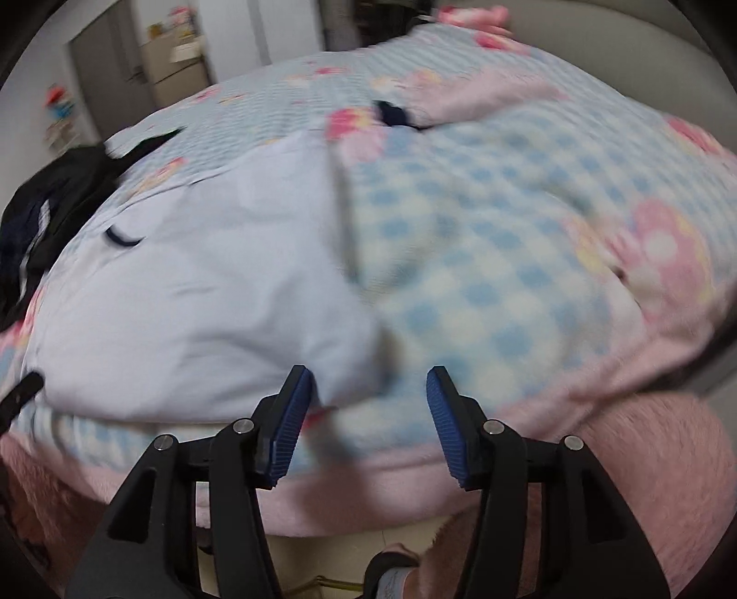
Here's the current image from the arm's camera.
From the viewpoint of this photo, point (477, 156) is 20.9 centimeters away.
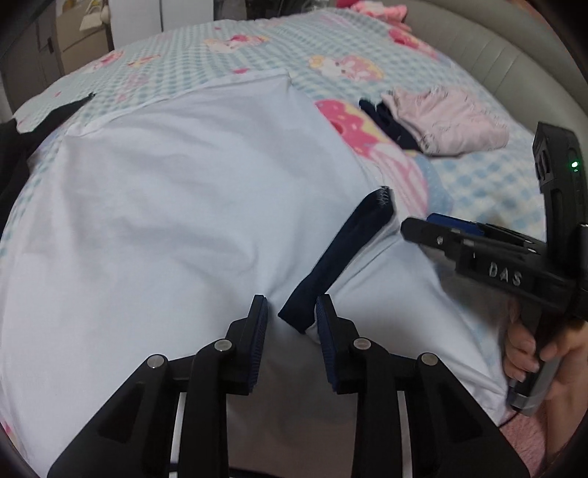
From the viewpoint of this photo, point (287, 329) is 11.2 centimeters away.
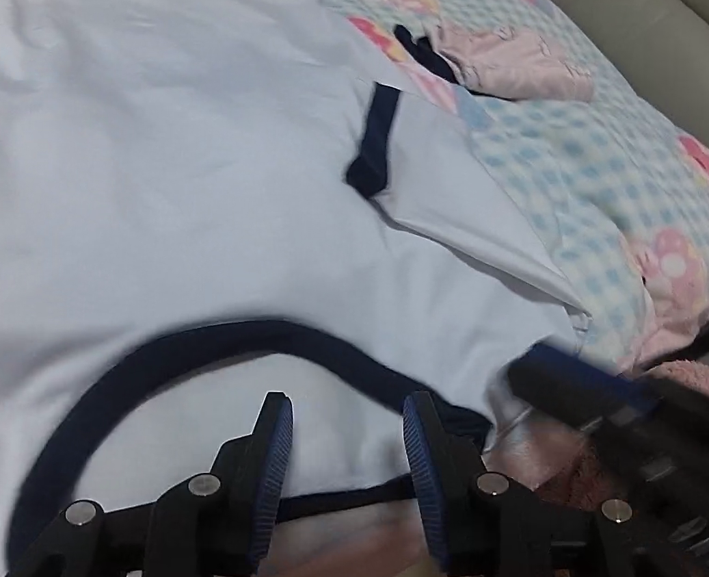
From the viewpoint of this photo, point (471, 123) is 31.9 centimeters away.
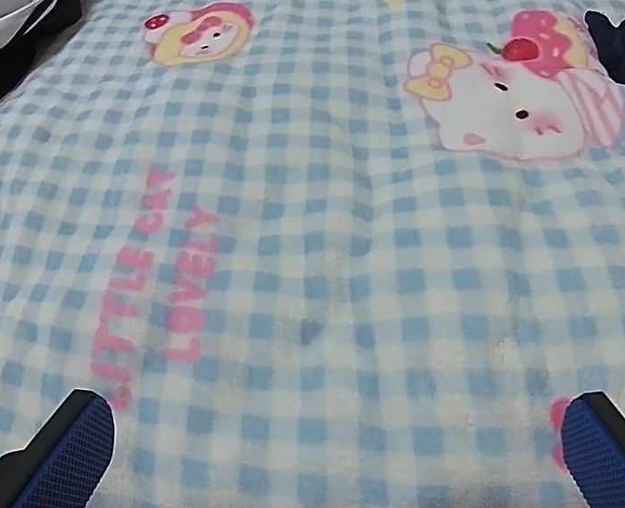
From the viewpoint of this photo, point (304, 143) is 37.2 centimeters away.
